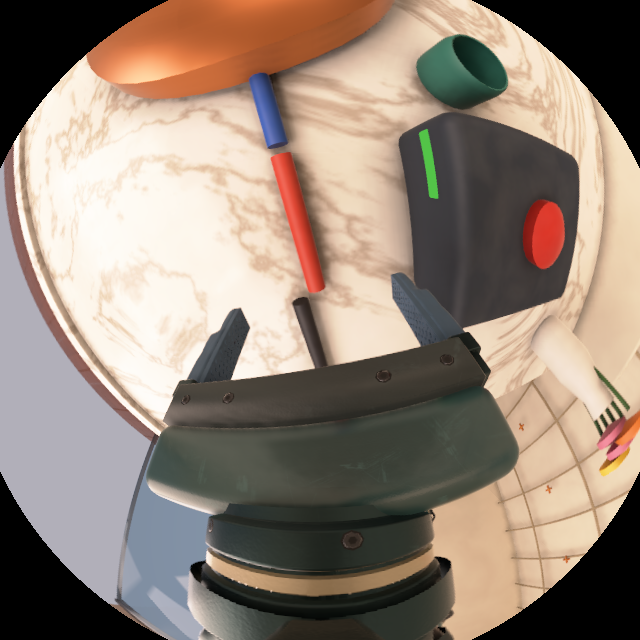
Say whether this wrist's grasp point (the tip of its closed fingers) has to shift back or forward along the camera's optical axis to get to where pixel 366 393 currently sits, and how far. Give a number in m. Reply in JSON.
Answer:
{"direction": "back", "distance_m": 0.097}

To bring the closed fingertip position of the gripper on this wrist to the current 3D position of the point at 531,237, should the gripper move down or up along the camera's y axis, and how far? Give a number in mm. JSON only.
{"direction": "up", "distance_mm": 44}

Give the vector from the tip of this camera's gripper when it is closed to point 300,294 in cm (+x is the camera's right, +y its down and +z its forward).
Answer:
(-1.7, -1.4, 7.0)

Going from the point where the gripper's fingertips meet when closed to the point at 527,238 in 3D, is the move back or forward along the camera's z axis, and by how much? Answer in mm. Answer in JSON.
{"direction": "back", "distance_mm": 61}

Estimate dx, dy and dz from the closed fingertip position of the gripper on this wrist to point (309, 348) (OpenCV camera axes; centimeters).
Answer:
(-0.9, 4.6, 9.2)

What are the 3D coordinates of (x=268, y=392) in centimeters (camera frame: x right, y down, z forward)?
(-1.6, 2.3, 6.3)

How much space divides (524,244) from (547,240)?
0.066 feet

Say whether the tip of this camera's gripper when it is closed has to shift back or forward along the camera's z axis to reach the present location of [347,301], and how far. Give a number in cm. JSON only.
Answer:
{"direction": "forward", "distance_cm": 7.6}

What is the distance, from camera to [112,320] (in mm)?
232

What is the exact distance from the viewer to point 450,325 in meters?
0.084

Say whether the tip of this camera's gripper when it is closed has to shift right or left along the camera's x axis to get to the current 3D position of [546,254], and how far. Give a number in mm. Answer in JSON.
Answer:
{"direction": "right", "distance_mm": 166}

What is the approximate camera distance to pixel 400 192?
163 millimetres

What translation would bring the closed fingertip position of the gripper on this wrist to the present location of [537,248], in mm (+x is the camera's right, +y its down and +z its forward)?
(155, -37, -65)

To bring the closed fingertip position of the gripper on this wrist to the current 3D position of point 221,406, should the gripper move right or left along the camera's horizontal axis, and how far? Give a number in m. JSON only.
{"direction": "left", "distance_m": 0.029}

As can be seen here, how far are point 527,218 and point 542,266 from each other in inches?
1.58

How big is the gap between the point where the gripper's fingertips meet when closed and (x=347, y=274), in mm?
73

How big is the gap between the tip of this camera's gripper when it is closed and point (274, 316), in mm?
98

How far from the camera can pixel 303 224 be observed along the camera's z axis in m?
0.166

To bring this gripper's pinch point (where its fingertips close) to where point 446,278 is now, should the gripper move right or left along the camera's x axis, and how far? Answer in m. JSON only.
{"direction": "right", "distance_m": 0.094}

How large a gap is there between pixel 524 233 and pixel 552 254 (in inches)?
1.22
